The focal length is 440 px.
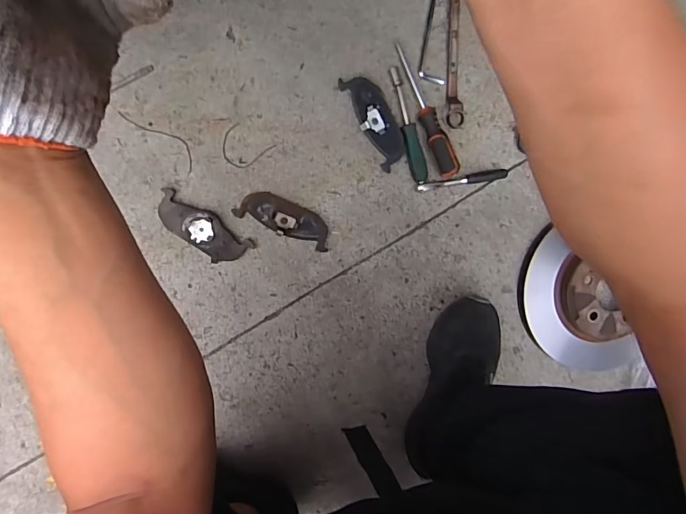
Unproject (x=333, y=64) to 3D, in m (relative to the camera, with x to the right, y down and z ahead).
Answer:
(-0.013, -0.272, 0.620)

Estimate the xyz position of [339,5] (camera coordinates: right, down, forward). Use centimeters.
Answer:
(-0.5, -35.3, 61.6)

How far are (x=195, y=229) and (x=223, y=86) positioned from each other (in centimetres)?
20.1

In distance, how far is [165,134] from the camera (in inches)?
23.85

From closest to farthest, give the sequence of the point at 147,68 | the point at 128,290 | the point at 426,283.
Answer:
the point at 128,290
the point at 147,68
the point at 426,283

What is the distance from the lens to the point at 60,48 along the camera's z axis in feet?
0.562

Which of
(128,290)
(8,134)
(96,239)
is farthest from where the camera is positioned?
(128,290)

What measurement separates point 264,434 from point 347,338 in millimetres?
198

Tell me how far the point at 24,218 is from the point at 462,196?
589mm

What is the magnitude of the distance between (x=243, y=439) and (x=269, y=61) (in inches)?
22.02

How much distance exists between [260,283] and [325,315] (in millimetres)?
109

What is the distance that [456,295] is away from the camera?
0.694m

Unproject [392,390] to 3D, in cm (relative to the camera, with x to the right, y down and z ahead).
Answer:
(8.0, 21.4, 70.3)

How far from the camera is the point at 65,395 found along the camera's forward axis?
231mm

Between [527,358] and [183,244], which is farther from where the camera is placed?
[527,358]

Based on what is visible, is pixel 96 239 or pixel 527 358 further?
pixel 527 358

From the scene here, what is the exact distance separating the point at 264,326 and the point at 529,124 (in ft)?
1.681

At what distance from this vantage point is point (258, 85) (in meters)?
0.611

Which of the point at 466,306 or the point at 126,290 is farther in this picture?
the point at 466,306

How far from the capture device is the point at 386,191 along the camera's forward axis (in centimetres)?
65.5

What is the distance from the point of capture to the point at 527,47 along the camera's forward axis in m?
0.192

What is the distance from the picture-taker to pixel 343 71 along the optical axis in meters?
0.624

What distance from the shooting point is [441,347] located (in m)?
0.649
